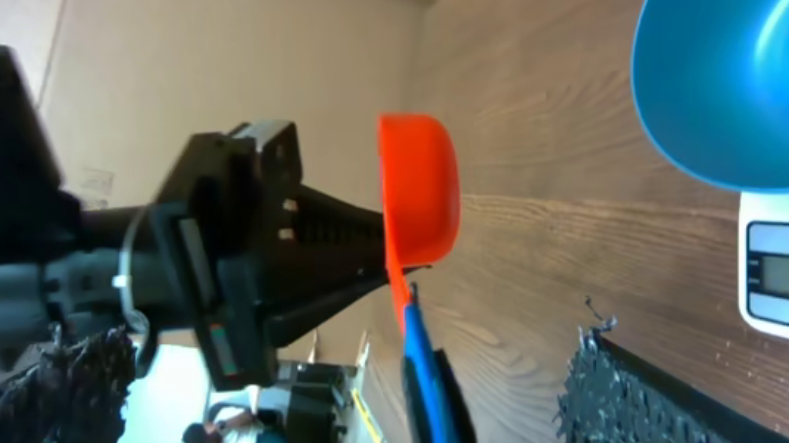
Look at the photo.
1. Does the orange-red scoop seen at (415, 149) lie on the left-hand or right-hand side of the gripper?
I'd say right.
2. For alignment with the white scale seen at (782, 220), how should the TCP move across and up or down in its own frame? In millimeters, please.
Move 235 millimeters right and 56 millimeters down.
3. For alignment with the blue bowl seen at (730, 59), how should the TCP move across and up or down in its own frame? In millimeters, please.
Shift 215 millimeters right and 23 millimeters up.
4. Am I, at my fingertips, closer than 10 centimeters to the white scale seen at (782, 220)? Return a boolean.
false
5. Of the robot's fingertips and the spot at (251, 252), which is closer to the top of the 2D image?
The spot at (251, 252) is nearer the top of the 2D image than the robot's fingertips.
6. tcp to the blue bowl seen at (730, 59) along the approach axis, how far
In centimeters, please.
About 20.7 centimeters along the axis.
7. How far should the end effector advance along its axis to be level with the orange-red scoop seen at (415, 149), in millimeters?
89 millimeters.
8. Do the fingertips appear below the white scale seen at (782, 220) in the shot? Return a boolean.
True.
